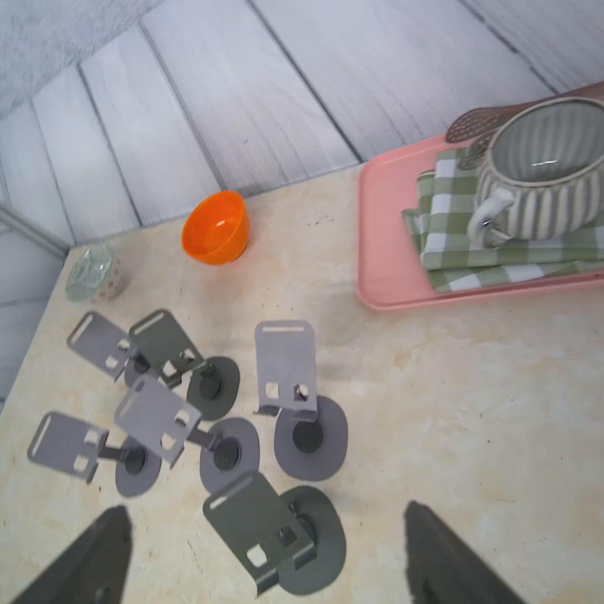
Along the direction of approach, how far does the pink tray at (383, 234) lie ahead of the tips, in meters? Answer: 0.354 meters ahead.
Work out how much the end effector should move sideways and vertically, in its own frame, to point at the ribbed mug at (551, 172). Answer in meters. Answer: Go 0.234 meters to the right and 0.065 meters up.
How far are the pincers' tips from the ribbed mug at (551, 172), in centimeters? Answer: Close to 34.4 centimeters.
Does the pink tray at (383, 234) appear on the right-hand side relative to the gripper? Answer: yes
